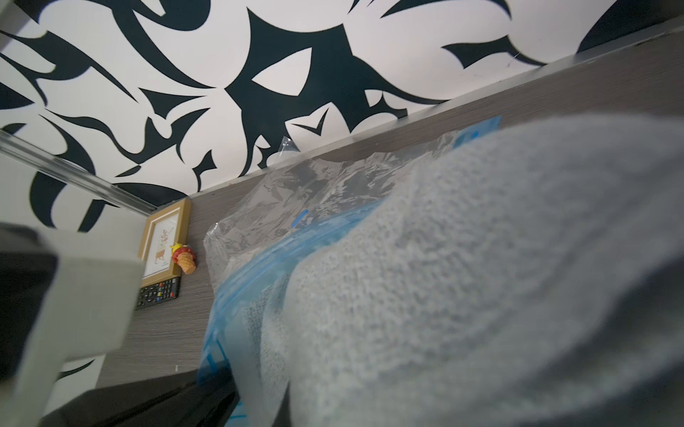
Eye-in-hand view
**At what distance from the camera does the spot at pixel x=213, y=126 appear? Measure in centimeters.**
50.2 cm

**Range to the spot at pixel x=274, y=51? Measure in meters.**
0.384 m

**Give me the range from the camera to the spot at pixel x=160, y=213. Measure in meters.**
0.645 m

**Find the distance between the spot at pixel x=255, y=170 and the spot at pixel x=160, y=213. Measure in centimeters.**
28.4 cm

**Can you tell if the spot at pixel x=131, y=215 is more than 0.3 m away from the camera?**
yes

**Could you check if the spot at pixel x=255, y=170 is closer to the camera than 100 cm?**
yes

